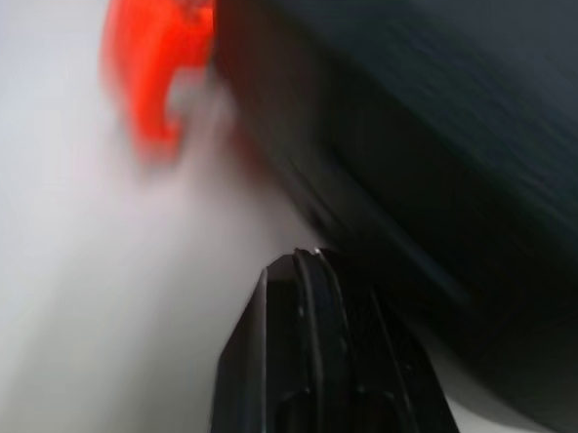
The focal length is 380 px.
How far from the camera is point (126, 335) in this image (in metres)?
0.089

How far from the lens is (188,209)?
0.107 m

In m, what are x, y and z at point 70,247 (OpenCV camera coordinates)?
(-0.060, 0.008, 0.103)

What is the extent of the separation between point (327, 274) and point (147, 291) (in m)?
0.051

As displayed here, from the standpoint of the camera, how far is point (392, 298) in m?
0.068

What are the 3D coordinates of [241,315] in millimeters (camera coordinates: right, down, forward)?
(-8, 17, 67)

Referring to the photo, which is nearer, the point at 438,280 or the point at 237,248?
the point at 438,280

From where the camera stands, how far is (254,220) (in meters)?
0.104

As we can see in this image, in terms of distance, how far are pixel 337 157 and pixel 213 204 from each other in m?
0.054

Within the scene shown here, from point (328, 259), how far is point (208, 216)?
4.6 centimetres

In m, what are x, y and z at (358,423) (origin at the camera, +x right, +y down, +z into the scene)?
(0.010, 0.030, 0.055)

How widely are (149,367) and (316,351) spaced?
47 mm

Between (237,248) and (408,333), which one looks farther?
(237,248)

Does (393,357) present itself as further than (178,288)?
No

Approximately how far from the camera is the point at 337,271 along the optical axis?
0.069 metres

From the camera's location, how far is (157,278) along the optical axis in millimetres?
97

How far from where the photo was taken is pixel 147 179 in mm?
112

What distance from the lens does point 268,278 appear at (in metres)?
0.068

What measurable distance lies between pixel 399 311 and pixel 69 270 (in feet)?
0.275

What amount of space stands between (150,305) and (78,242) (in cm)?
2.9

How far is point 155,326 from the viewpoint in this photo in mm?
91
